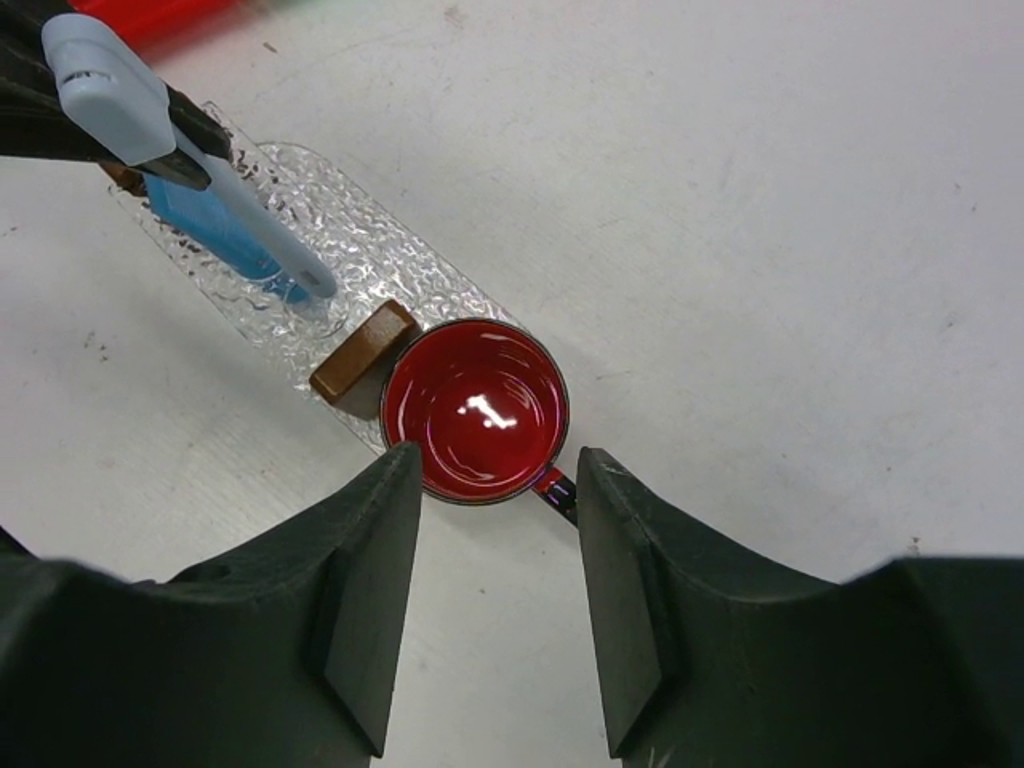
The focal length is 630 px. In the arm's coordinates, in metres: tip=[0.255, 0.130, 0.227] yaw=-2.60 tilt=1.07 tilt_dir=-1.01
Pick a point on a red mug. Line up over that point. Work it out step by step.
Red mug: at (477, 392)
Going straight down, the gripper lands at: (509, 485)
Error right in the image: about -0.020 m
Error up in the image: about 0.054 m
Image right, in the arm's axes = (cos(yaw), sin(yaw)) = (cos(-2.60), sin(-2.60)) = (-0.857, -0.516)
Image up, in the arm's axes = (-sin(yaw), cos(yaw)) = (0.516, -0.857)
Move = error right * image right + error up * image up = -0.020 * (-0.857, -0.516) + 0.054 * (0.516, -0.857) = (0.045, -0.036) m
Target = tip + move = (0.255, 0.130) + (0.045, -0.036) = (0.300, 0.094) m
Distance to move = sqrt(0.045^2 + (-0.036)^2) = 0.058 m
Lined up to begin with (within 0.02 m)? 0.058 >= 0.02, so no
